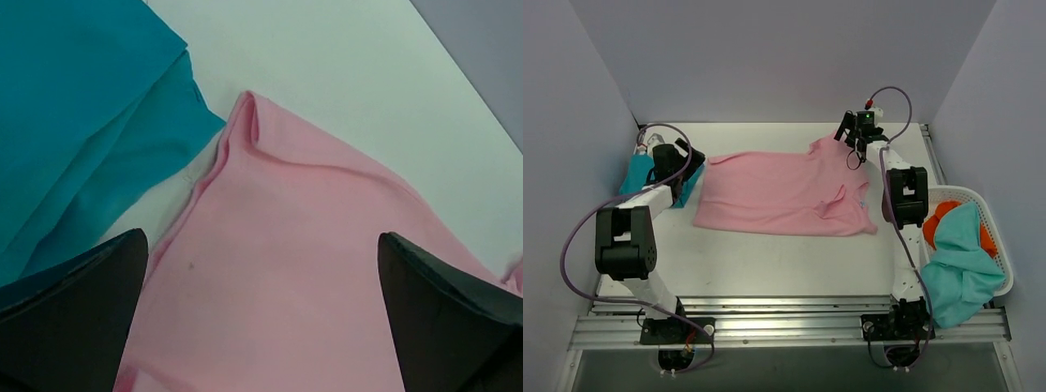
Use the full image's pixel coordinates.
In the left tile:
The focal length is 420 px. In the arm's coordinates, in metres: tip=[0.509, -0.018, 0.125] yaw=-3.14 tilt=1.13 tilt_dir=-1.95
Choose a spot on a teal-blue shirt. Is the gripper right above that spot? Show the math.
Teal-blue shirt: at (34, 89)
Spot straight below the gripper: (153, 237)
Error right in the picture ~ -0.065 m
Error up in the picture ~ 0.061 m
Picture right, in the arm's axes = (cos(yaw), sin(yaw)) = (cos(-3.14), sin(-3.14)) = (-1.000, -0.002)
Picture up, in the arm's axes = (-sin(yaw), cos(yaw)) = (0.002, -1.000)
Move = error right * picture right + error up * picture up = -0.065 * (-1.000, -0.002) + 0.061 * (0.002, -1.000) = (0.065, -0.061) m
Target = tip + move = (0.509, -0.018) + (0.065, -0.061) = (0.574, -0.079) m
Length of the move = sqrt(0.065**2 + (-0.061)**2) = 0.089 m
Lined up (within 0.02 m)? 0.089 >= 0.02, so no
